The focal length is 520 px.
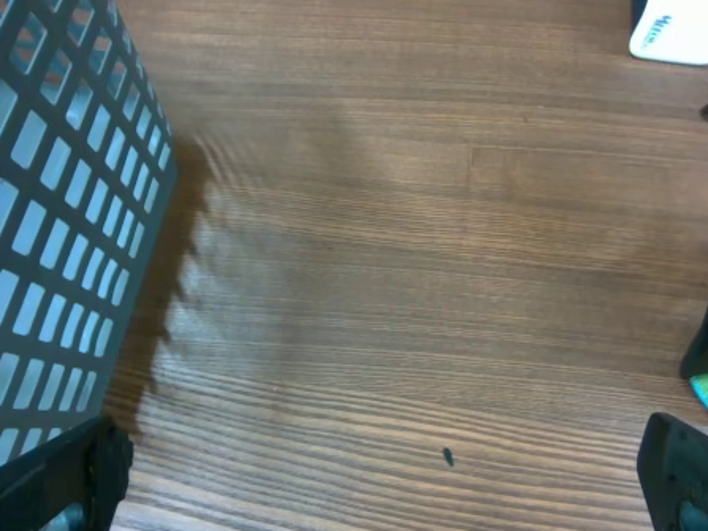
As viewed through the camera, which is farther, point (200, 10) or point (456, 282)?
point (200, 10)

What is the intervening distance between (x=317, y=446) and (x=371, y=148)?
0.250 meters

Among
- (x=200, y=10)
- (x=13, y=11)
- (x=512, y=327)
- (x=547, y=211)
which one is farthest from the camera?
(x=200, y=10)

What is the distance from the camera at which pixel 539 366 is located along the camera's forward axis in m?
0.383

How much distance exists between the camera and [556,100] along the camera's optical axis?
1.495 feet

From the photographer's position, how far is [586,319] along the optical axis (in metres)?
0.391

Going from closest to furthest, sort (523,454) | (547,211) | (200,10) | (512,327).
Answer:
(523,454), (512,327), (547,211), (200,10)

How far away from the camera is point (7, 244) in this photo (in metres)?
0.245

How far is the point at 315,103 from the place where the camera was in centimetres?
47.0

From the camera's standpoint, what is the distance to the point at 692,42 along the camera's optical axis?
0.435m

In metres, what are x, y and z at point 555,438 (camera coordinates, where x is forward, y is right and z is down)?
(0.366, 0.147, 0.126)

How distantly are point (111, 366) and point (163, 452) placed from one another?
0.240ft

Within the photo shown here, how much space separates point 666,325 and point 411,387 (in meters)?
0.205

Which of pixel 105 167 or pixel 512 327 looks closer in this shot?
pixel 105 167

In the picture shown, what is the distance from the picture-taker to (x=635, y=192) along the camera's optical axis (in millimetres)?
422

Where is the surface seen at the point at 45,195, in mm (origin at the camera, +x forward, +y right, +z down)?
(264, -154, -35)

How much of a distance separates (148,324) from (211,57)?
10.17 inches

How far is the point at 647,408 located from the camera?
36.8 centimetres

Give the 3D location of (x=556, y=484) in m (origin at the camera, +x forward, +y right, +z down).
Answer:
(0.356, 0.144, 0.155)

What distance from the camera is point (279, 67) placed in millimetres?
486

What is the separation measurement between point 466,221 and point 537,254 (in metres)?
0.064

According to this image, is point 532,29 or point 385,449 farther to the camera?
point 532,29

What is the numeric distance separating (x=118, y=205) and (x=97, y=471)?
11.14 inches
